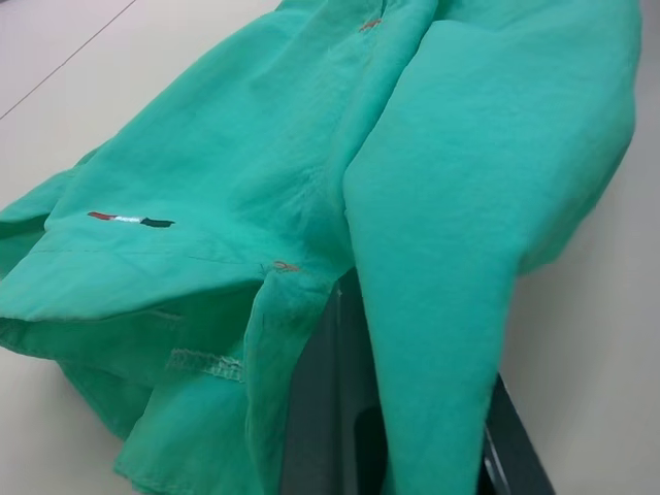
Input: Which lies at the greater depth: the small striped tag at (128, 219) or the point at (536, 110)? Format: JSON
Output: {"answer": "small striped tag at (128, 219)"}
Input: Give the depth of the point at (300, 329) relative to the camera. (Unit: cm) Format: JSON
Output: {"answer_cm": 8.6}
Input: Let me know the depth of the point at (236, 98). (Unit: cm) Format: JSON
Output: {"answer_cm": 15.9}
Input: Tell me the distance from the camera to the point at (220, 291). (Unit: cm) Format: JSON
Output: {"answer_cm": 9.3}
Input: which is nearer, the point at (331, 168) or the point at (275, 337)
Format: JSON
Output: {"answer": "point at (275, 337)"}
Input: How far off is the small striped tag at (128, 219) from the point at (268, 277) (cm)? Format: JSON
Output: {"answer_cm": 6.6}
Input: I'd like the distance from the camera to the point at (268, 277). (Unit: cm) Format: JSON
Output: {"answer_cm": 8.9}
